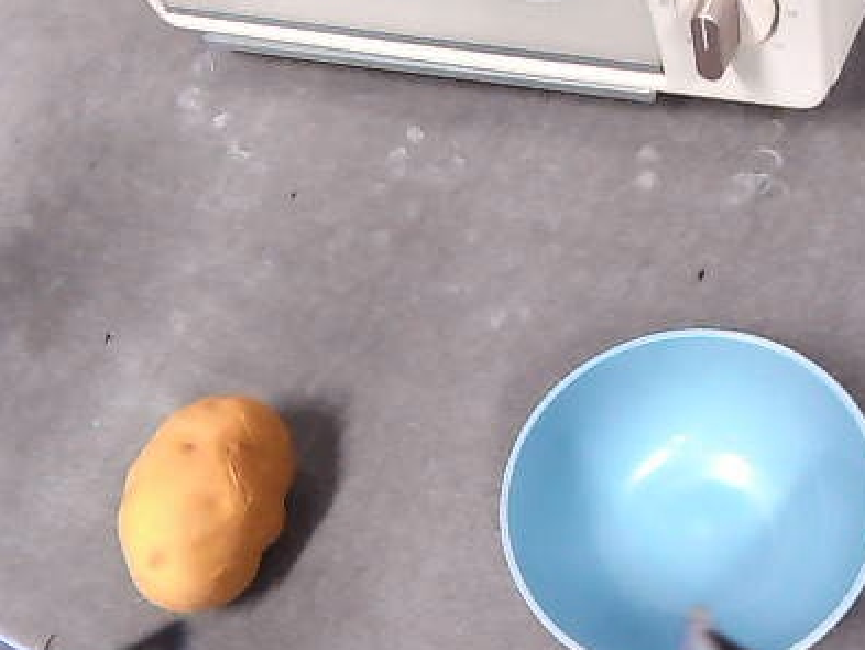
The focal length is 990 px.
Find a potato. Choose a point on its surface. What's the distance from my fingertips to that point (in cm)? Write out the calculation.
Where the fingertips would meet: pixel (437, 646), depth ~ 13.4 cm
Potato: pixel (207, 501), depth ~ 39.0 cm
Forward = object depth - fingertip depth = 39.0 - 13.4 = 25.6 cm
Right of the fingertips ~ -9.0 cm
Down from the fingertips ~ -0.8 cm
Straight-line distance = sqrt(forward**2 + right**2 + down**2) = sqrt(25.6**2 + (-9.0)**2 + (-0.8)**2) = 27.1 cm
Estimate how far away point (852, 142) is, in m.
0.404
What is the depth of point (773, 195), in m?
0.408
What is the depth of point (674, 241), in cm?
41.8
